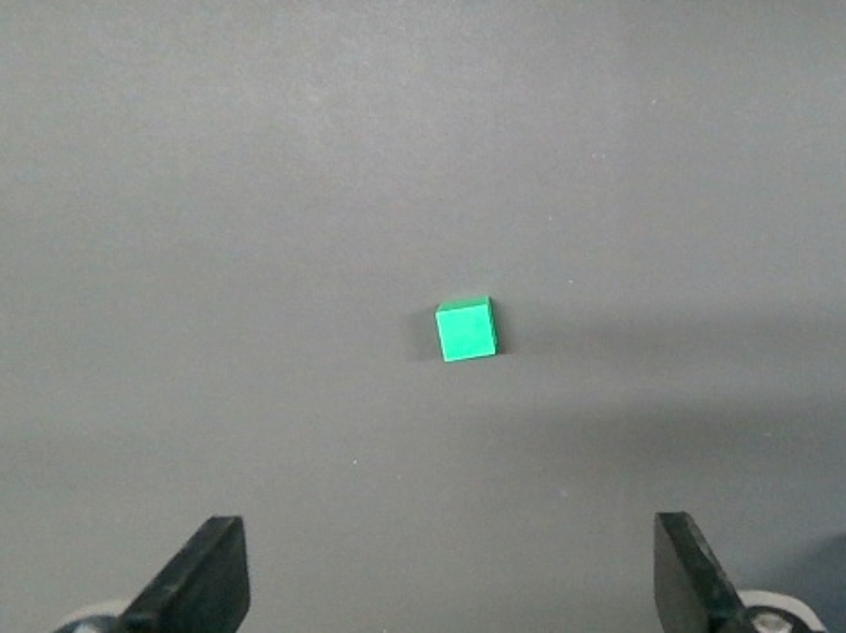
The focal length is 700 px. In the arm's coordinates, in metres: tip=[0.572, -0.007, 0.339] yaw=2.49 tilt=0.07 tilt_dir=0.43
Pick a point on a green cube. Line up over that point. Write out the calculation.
Green cube: pixel (465, 324)
Spot straight below the gripper: (498, 312)
Offset right in the picture ≈ -0.023 m
Offset up in the picture ≈ -0.005 m
Picture right, in the arm's axes = (cos(yaw), sin(yaw)) = (cos(2.49), sin(2.49)) = (-0.795, 0.606)
Picture up, in the arm's axes = (-sin(yaw), cos(yaw)) = (-0.606, -0.795)
Move = offset right × picture right + offset up × picture up = -0.023 × (-0.795, 0.606) + (-0.005) × (-0.606, -0.795) = (0.021, -0.010) m
Goal = tip + move = (0.572, -0.007) + (0.021, -0.010) = (0.593, -0.017) m
Length of the move = √(0.021² + (-0.010)²) = 0.023 m
Already lined up (within 0.02 m)? 0.023 ≥ 0.02, so no
